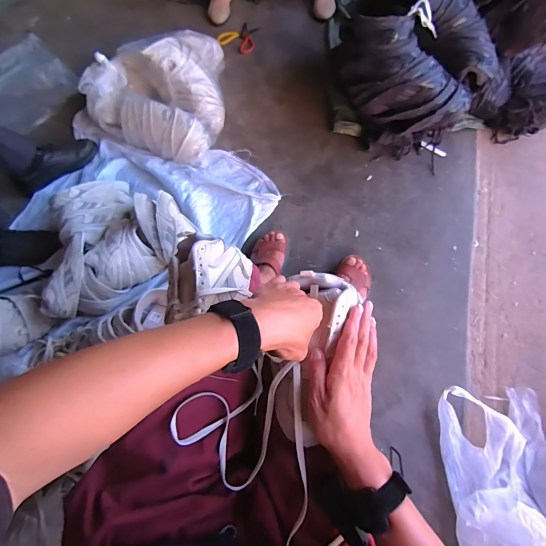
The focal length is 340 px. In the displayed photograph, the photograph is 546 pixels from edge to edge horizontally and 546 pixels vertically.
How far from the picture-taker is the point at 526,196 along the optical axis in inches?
42.30

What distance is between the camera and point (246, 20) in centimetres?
133.5

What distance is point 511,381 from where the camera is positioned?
869 mm

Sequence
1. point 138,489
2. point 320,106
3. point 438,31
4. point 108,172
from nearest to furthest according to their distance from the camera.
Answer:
point 138,489
point 438,31
point 108,172
point 320,106

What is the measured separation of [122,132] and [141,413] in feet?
3.358

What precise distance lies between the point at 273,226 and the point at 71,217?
55.2 centimetres

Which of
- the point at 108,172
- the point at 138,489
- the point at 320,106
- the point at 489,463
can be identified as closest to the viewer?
the point at 138,489

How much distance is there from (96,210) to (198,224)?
27.5 centimetres

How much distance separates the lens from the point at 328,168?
43.33 inches

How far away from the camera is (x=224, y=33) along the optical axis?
1.302 meters

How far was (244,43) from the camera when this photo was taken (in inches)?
50.57

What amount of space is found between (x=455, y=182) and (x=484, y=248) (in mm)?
232

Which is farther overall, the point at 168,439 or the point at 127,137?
the point at 127,137

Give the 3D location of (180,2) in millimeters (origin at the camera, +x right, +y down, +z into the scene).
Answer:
(-366, -1073, 1343)

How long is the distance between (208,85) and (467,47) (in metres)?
0.730

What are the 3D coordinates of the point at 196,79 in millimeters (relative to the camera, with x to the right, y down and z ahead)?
(-231, -584, 1022)

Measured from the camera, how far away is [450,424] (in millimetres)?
784

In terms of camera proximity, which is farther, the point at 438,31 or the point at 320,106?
the point at 320,106

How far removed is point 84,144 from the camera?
42.82 inches

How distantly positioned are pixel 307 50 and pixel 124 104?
723 mm

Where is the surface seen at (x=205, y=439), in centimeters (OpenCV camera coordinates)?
(-8.4, 20.7, 42.2)

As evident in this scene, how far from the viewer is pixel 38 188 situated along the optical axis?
3.318 feet
